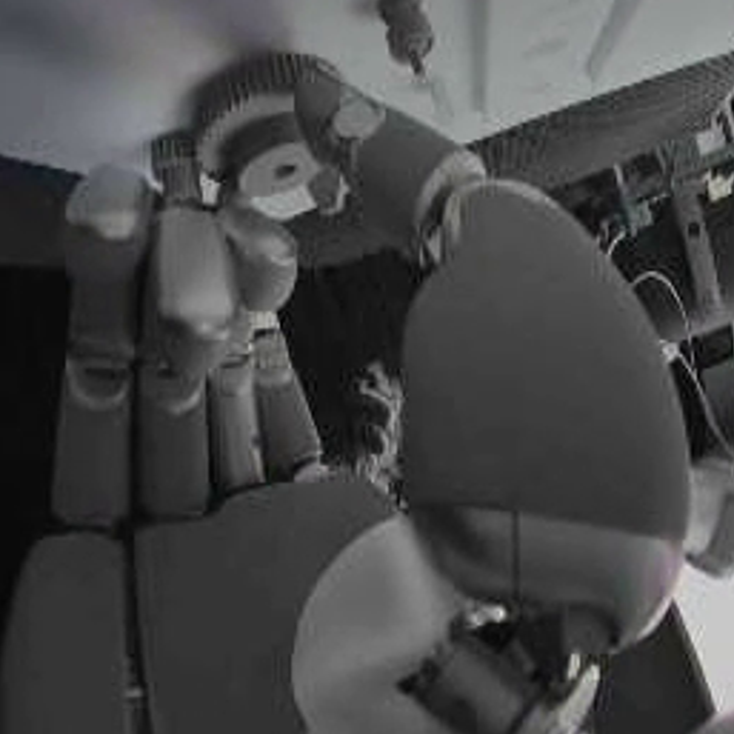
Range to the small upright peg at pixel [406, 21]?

Close to 8.7 centimetres.

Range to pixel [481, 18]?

Close to 10.3 centimetres.

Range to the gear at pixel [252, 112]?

Close to 10.5 centimetres.

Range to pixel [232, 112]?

Close to 10.1 centimetres.

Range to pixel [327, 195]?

Close to 18.6 centimetres.

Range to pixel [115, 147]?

Close to 11.7 centimetres.

